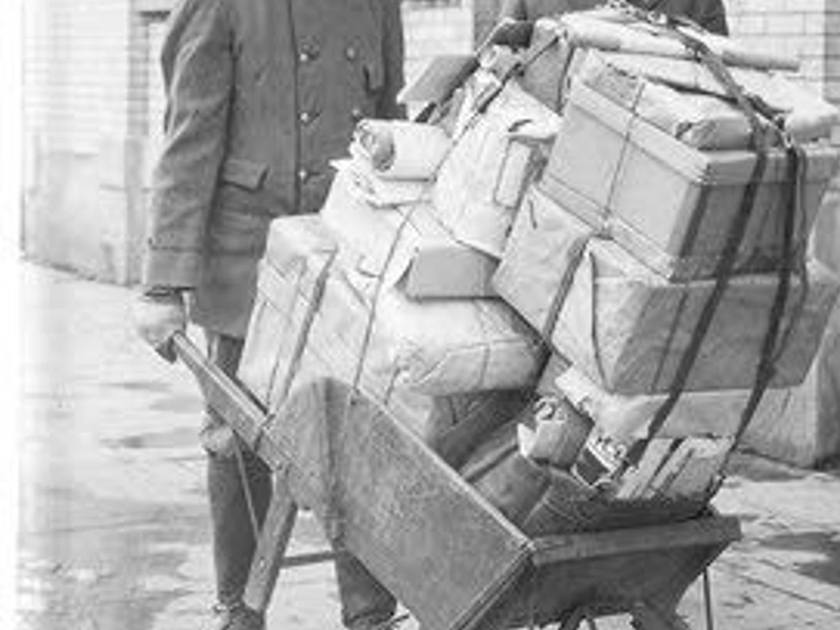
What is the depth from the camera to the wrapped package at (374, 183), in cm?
422.7
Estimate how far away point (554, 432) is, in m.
3.842
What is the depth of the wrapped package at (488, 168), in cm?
400.0
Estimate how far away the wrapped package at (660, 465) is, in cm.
382.4
